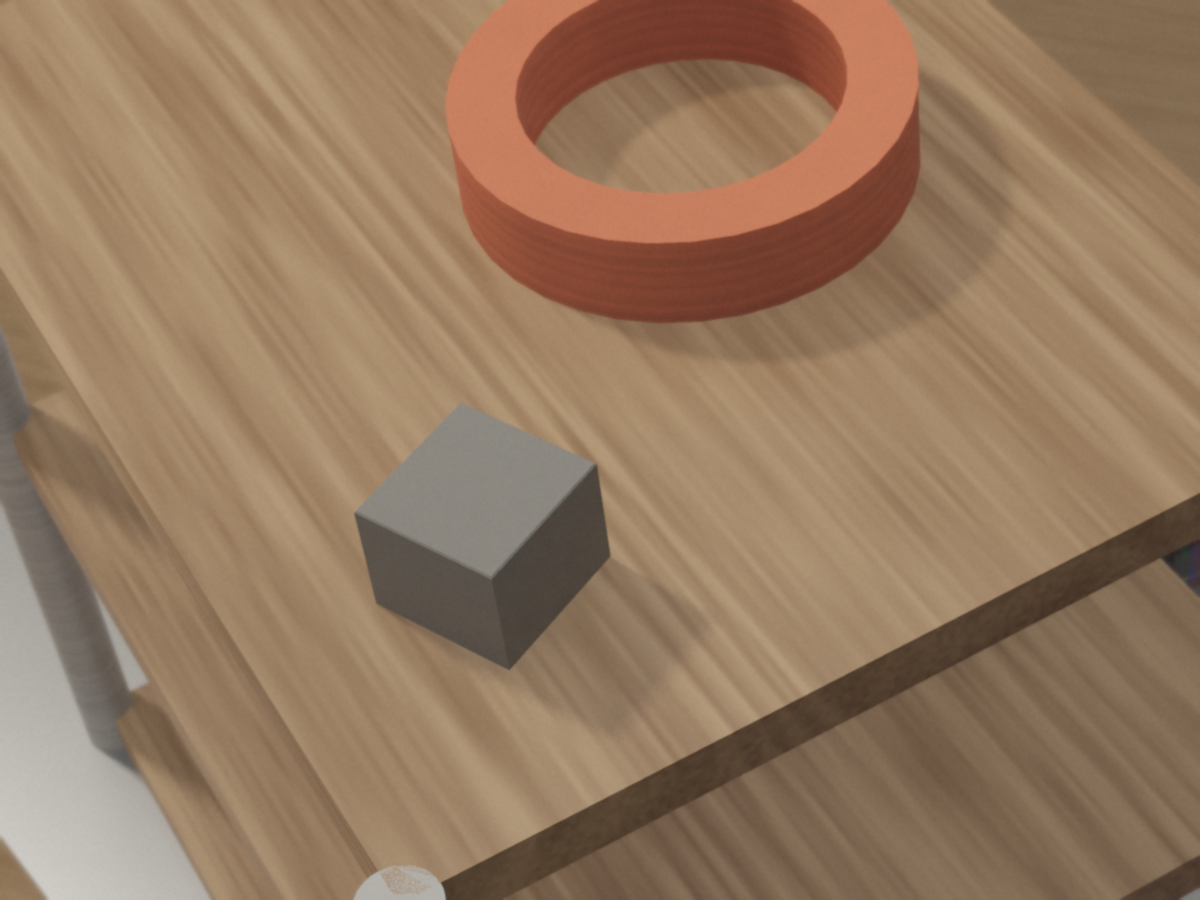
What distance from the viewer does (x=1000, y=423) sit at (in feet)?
1.963

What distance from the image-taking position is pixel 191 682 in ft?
2.447

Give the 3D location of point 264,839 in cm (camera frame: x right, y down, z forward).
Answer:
(-8.4, 9.7, 70.8)

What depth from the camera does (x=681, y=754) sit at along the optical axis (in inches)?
21.53

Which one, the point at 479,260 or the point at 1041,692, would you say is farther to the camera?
the point at 1041,692

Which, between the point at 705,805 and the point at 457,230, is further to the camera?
the point at 705,805

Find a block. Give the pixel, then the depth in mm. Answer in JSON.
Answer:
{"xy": [484, 534], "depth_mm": 553}

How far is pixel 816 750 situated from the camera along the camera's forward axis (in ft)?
2.329

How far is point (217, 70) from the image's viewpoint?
708 millimetres

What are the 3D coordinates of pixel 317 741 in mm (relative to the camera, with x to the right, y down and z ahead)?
(-55, 57, 558)

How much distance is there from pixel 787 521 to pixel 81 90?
0.233m

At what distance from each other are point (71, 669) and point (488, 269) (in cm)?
30.3

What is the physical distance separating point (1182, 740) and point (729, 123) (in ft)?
0.619

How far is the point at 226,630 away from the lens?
22.92 inches

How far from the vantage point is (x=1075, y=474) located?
0.586 m

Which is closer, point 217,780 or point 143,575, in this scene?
point 217,780

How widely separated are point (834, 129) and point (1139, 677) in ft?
0.572

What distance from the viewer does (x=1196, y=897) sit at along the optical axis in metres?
0.842
